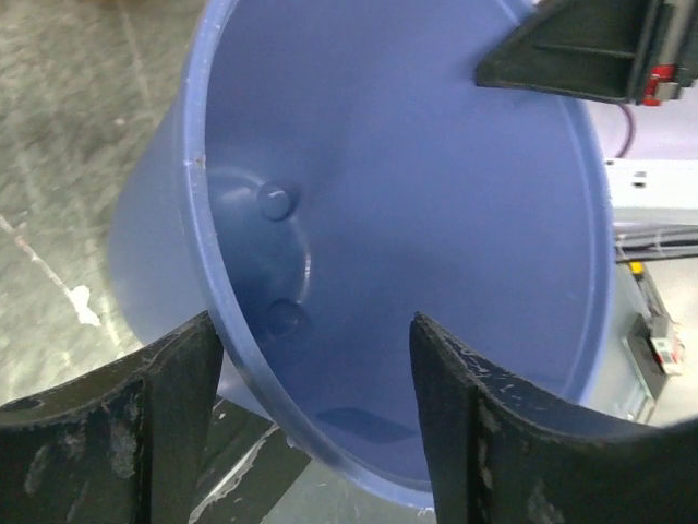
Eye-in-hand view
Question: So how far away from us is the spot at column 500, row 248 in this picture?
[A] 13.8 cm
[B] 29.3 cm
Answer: B

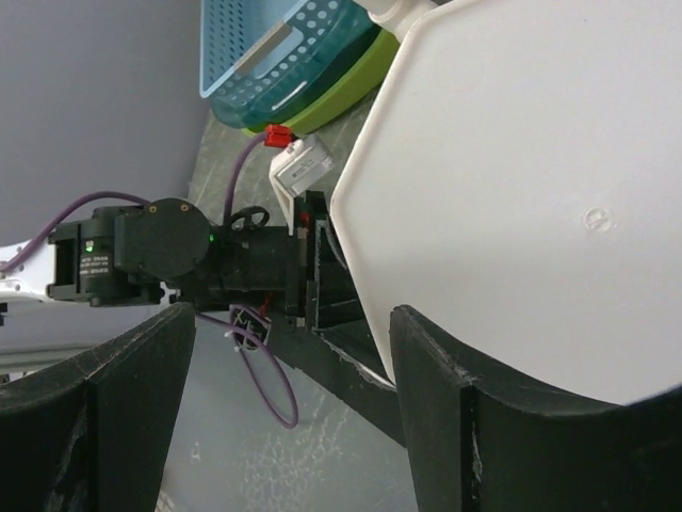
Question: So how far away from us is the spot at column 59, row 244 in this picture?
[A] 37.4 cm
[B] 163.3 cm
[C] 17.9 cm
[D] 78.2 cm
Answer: A

